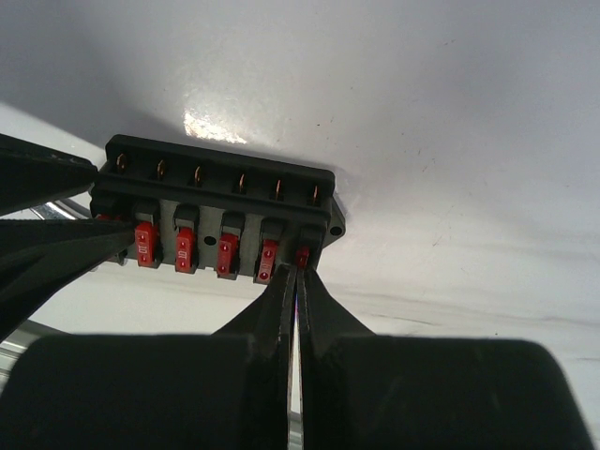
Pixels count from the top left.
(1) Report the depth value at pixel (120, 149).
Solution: 14.2 centimetres
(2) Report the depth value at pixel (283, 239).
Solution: 14.5 centimetres
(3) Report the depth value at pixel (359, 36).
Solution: 12.0 centimetres
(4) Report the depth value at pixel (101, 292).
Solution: 22.1 centimetres
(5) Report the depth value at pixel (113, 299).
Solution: 22.6 centimetres
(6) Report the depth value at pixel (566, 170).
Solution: 14.9 centimetres
